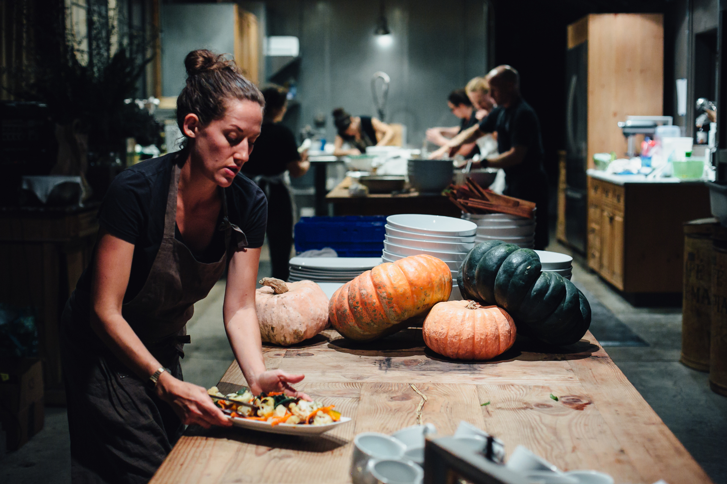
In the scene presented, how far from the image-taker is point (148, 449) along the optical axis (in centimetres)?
169

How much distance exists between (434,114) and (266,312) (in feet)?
29.6

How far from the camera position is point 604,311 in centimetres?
543

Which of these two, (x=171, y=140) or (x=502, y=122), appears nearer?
(x=502, y=122)

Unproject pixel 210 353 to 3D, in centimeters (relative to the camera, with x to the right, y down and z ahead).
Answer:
(-99, 72, 441)

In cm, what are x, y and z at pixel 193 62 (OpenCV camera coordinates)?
(-41, -44, 165)

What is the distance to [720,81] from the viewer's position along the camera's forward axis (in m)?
4.49

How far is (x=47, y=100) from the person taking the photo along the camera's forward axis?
3.83 metres

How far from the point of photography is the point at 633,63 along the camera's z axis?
681 cm

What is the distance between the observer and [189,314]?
1.86 m

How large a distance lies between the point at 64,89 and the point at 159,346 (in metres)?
2.60

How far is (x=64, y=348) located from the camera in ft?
5.75

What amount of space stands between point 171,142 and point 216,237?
14.9ft

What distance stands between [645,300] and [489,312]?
167 inches

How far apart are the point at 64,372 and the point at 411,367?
35.9 inches

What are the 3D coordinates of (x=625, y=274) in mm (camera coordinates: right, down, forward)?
(2159, 265, 5601)

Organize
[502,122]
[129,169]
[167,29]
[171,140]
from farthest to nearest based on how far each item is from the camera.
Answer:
[167,29]
[171,140]
[502,122]
[129,169]

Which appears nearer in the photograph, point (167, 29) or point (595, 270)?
point (595, 270)

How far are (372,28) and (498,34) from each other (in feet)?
6.41

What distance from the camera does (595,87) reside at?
6.89 meters

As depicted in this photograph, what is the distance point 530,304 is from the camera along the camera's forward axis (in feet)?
6.13

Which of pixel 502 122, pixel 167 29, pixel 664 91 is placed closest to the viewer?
pixel 502 122

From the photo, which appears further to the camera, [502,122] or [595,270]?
[595,270]
